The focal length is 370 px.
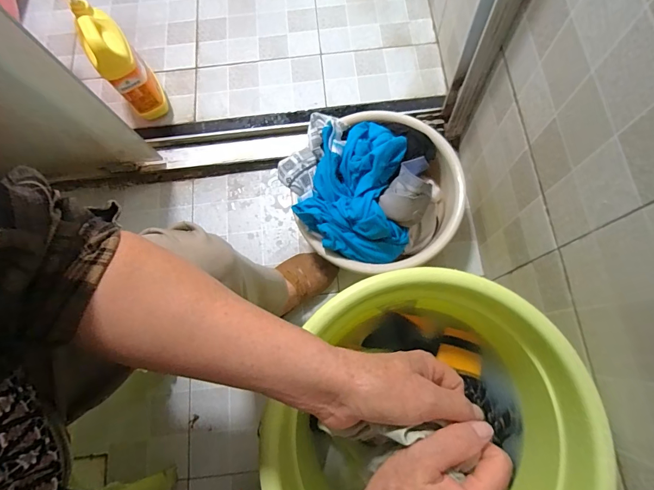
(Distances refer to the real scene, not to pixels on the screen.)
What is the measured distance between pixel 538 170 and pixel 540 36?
0.551 ft

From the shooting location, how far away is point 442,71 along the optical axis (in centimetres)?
84.3

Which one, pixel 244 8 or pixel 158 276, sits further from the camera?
pixel 244 8

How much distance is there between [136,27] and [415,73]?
70.4 centimetres

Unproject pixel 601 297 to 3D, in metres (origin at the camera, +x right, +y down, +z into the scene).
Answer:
(0.298, 0.057, 0.384)

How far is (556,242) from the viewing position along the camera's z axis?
45.5 centimetres

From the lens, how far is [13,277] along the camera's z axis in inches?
8.86

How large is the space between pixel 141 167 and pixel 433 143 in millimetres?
619

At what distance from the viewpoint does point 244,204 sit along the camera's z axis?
0.824 m

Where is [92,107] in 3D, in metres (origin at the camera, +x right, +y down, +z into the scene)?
(-0.395, -0.235, 0.651)

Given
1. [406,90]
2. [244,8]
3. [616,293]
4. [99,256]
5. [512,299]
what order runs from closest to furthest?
[99,256] → [616,293] → [512,299] → [406,90] → [244,8]

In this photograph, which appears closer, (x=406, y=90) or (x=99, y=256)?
(x=99, y=256)

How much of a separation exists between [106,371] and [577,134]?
54.6cm

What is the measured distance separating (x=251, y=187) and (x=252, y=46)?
374 mm

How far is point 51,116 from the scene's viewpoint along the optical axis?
2.152 ft

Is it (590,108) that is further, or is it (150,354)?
(590,108)

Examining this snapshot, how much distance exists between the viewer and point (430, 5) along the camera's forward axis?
2.890 ft

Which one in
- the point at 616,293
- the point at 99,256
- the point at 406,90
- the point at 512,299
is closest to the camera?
the point at 99,256

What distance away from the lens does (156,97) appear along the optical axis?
0.814m

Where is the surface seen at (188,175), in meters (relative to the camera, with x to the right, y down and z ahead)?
(-0.304, -0.157, 0.847)

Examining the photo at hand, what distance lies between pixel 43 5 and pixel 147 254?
43.80 inches

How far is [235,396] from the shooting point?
2.396 ft

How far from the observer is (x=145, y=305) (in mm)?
264
